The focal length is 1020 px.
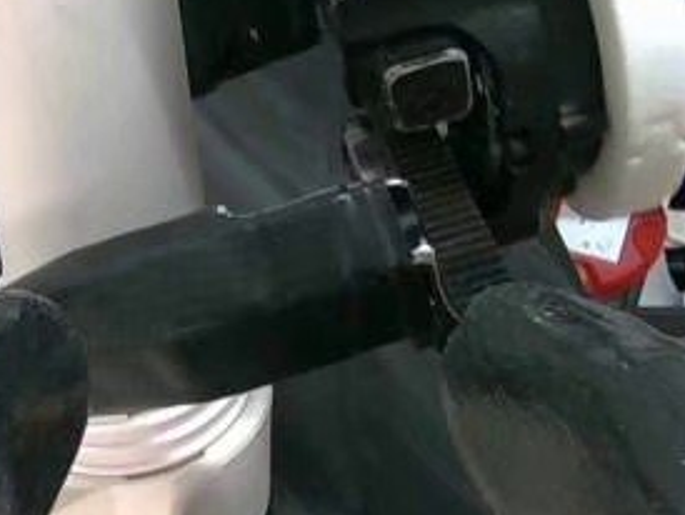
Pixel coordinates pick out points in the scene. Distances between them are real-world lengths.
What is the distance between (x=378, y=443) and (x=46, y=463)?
131 mm

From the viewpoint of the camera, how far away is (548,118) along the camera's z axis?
160 millimetres

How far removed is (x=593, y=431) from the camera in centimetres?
7.5

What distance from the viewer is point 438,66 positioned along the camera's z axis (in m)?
0.15

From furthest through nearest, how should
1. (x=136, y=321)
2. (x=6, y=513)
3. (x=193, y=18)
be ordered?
(x=193, y=18) > (x=136, y=321) > (x=6, y=513)

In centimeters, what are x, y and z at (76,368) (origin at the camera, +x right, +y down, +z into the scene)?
(-2.5, 1.1, 9.4)

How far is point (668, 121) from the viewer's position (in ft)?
0.53

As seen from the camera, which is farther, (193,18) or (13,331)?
(193,18)

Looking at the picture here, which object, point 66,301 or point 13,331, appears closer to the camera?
point 13,331

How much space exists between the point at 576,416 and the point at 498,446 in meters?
0.01

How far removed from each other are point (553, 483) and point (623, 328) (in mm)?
13

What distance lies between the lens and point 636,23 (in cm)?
15.4

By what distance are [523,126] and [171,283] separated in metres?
0.06

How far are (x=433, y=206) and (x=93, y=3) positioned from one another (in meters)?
0.06

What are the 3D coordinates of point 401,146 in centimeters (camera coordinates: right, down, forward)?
(0.8, -1.7, 15.7)

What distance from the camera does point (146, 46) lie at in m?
0.15

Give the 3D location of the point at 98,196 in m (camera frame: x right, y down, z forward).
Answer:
(-0.038, -0.009, 0.154)

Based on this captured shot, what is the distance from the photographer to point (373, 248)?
0.14 meters

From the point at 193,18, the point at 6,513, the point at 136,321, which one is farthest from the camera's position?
the point at 193,18

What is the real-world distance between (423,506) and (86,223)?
88mm

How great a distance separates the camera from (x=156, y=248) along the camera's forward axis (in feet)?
0.45

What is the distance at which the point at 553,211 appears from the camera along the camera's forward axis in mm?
173

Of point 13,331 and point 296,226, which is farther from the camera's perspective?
point 296,226
